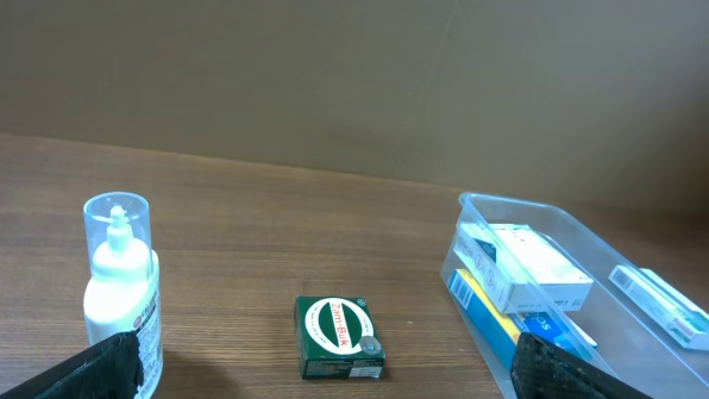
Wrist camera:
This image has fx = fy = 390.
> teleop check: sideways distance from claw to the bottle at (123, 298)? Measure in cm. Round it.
Estimate: 10 cm to the left.
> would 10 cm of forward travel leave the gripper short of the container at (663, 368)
Yes.
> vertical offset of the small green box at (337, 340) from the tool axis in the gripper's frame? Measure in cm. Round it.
Move the gripper 14 cm down.
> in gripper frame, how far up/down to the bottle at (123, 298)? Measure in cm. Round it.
The gripper's vertical error to the bottle at (123, 298), expressed in its own frame, is 5 cm down.
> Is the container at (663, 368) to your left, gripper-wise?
No.
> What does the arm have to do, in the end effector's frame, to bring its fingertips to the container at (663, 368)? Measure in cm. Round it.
Shift 27 cm to the right, 17 cm down and 15 cm forward.
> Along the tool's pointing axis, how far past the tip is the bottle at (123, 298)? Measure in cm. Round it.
Looks like 9 cm.
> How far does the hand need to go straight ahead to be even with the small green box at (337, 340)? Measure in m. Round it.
About 0.15 m along the axis.
